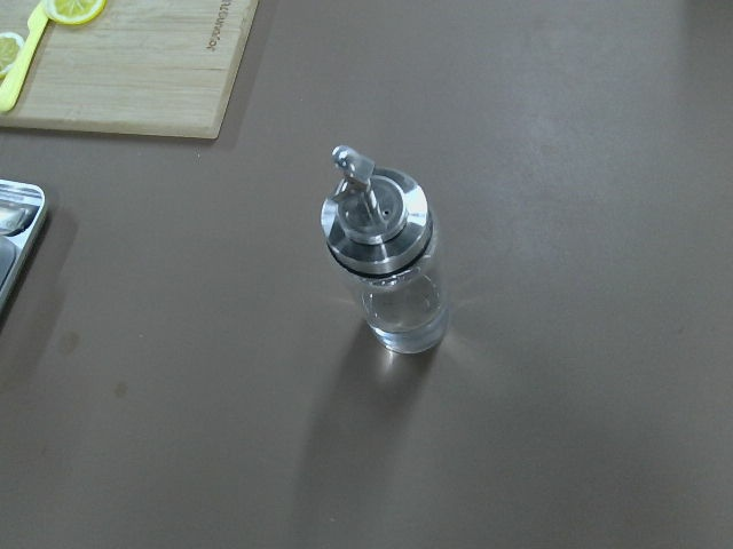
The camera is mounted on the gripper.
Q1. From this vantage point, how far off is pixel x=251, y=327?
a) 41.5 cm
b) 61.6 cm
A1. a

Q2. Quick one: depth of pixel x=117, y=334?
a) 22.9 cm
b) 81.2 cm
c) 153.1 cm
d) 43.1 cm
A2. d

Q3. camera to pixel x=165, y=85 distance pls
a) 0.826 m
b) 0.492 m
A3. b

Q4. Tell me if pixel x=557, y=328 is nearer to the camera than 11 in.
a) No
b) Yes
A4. a

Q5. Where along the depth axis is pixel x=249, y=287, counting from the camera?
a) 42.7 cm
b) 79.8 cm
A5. a

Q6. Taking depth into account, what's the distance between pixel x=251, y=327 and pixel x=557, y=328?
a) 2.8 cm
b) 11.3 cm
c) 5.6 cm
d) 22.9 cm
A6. d

